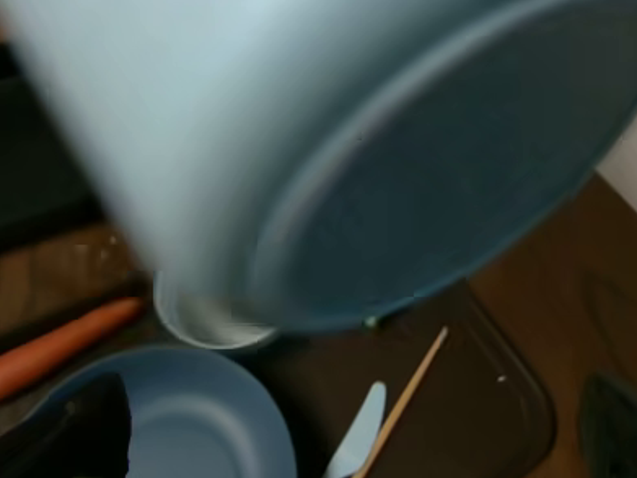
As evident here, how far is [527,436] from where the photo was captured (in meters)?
0.414

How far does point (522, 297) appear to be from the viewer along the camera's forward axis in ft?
1.601

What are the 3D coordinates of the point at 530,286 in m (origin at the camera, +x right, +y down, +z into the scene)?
(0.204, 0.045, 0.495)

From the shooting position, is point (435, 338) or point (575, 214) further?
point (575, 214)

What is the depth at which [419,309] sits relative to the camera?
0.479 metres

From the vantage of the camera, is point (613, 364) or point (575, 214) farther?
point (575, 214)

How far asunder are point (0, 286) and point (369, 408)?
0.349 meters

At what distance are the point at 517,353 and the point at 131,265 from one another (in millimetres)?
362

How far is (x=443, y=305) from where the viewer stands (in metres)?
0.480

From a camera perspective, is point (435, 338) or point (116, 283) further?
point (116, 283)

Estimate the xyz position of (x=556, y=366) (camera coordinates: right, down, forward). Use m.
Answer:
(0.208, 0.111, 0.450)

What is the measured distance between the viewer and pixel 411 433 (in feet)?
1.372

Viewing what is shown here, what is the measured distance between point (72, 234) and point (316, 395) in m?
0.287

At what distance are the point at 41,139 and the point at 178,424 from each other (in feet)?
1.192

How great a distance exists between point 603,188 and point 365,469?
15.67 inches

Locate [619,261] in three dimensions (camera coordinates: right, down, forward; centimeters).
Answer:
(30.5, 2.3, 51.2)

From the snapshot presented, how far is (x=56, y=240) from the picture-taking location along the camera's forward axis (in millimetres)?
526

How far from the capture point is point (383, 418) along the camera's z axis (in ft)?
1.395

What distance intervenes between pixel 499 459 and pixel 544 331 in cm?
12.6

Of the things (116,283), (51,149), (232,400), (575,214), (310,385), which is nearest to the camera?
(232,400)

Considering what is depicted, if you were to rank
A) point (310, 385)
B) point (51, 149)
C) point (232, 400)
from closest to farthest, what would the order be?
point (232, 400) < point (310, 385) < point (51, 149)

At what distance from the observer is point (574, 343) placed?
462 millimetres

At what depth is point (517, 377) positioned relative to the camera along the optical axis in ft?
1.446
